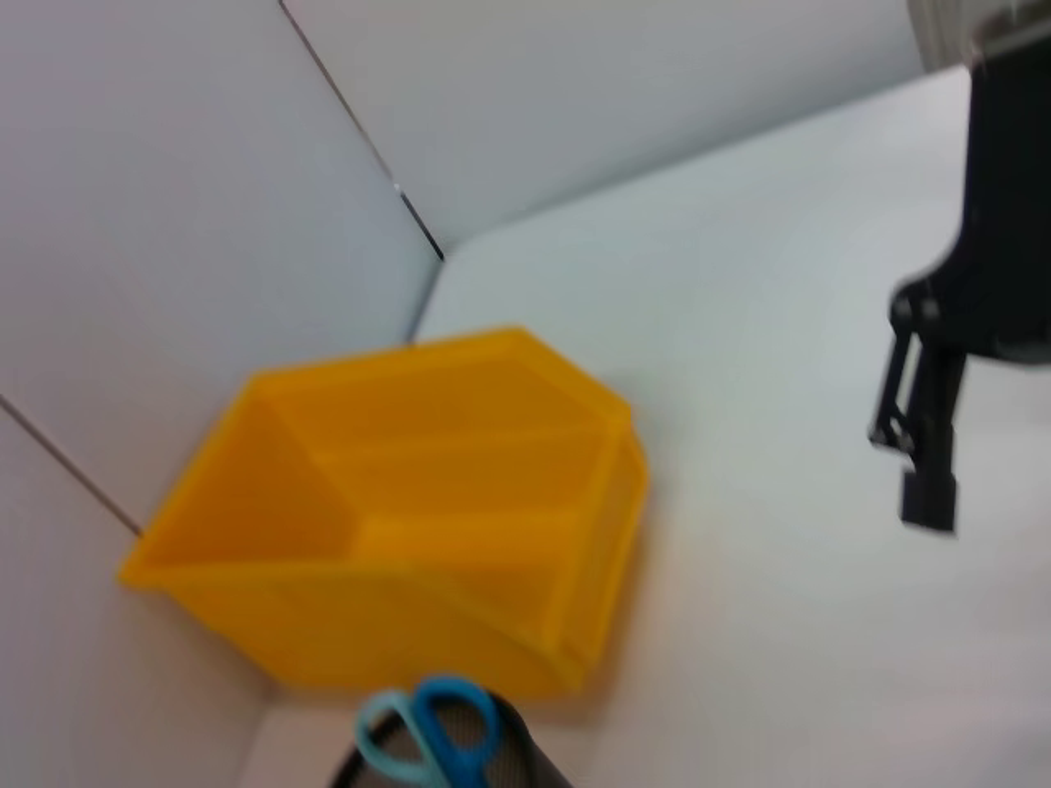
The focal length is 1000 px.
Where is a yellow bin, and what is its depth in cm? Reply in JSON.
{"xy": [403, 516], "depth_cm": 60.7}
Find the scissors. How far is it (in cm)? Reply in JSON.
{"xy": [436, 742], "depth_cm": 34.3}
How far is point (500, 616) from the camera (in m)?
0.406
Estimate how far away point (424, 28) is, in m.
0.736
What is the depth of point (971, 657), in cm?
38.5
